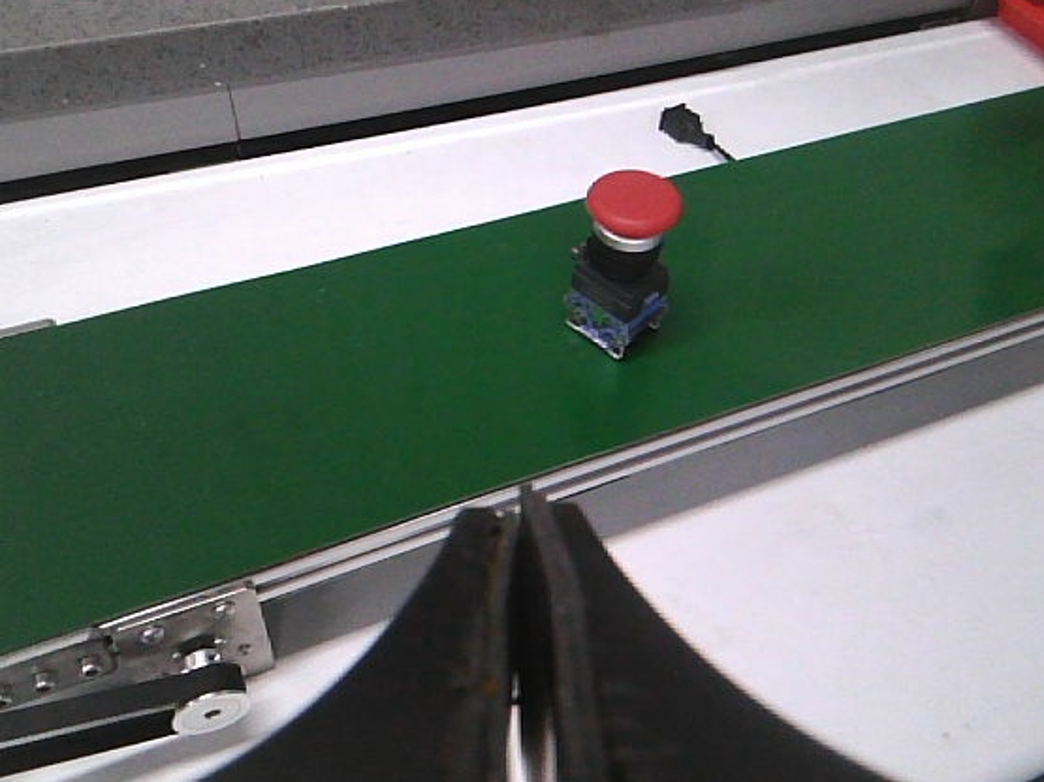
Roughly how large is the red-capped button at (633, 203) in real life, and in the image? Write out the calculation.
True span ≈ 3.5 cm
Opposite edges: (587, 203), (681, 203)
Span in pixels = 681 - 587 = 94 px
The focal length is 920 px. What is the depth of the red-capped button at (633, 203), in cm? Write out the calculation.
Depth = focal length * true span / span in pixels = 920 * 3.5 / 94 = 34.3 cm
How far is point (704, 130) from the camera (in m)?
0.631
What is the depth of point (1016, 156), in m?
0.508
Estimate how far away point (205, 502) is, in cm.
34.7
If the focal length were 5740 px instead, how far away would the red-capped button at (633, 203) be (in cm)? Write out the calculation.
Depth = focal length * true span / span in pixels = 5740 * 3.5 / 94 = 213.7 cm
